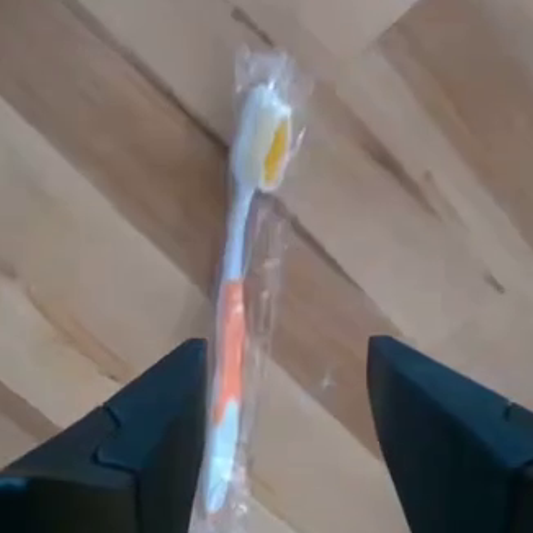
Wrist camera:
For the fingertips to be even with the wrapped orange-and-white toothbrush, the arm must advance 77 mm.
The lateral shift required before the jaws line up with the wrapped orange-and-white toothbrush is 14 mm to the left.
